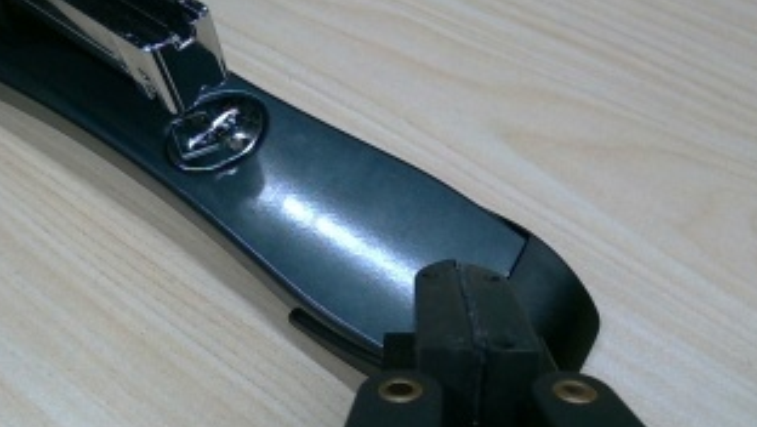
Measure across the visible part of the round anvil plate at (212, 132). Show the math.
True size ≈ 2.7 cm
Edges: (167, 152), (265, 116)
Size in pixels = √((265 - 167)² + (152 - 116)²) = 104 px
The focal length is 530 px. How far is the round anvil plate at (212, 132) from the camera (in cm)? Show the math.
Distance from the camera = focal length × true size / size in pixels = 530 × 2.7 / 104 = 13.8 cm
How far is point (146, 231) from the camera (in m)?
0.142
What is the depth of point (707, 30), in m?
0.189
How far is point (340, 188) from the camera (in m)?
0.131
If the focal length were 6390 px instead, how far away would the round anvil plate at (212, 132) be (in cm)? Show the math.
Distance from the camera = focal length × true size / size in pixels = 6390 × 2.7 / 104 = 165.9 cm
